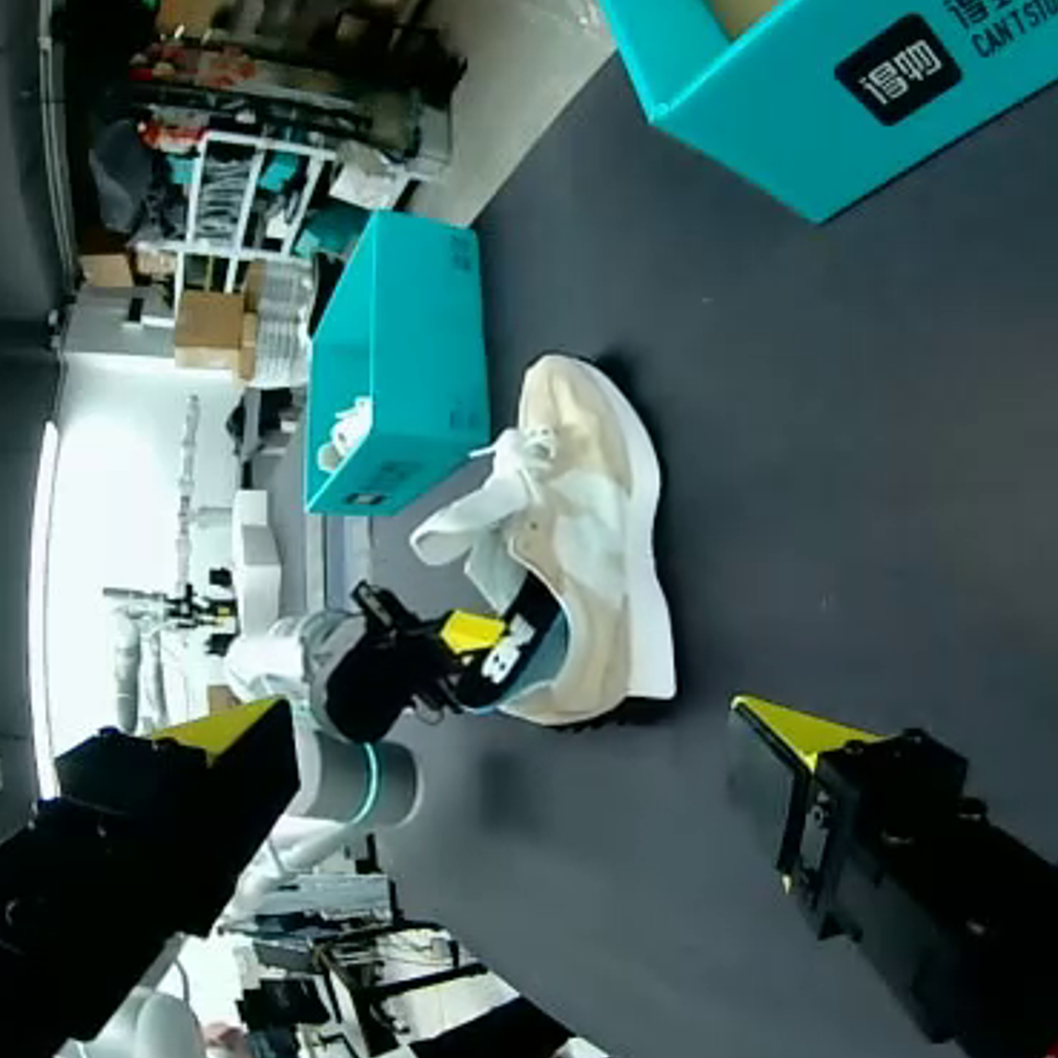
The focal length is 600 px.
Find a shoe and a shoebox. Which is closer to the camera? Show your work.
Shoe: pixel (566, 506), depth: about 40.4 cm
Shoebox: pixel (399, 339), depth: about 63.5 cm
Depths: 40.4 < 63.5
Closer: shoe
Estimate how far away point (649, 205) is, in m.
0.450
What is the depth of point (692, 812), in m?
0.369
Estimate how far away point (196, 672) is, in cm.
395.9
